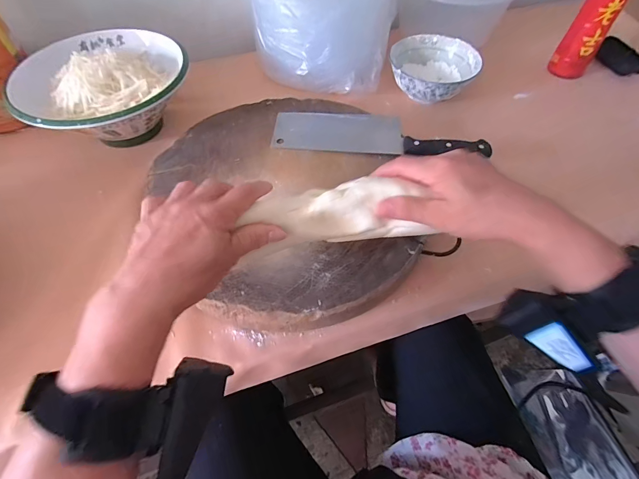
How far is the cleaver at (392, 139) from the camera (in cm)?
47.5
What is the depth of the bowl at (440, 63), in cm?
57.5
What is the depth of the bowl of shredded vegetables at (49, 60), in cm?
50.9
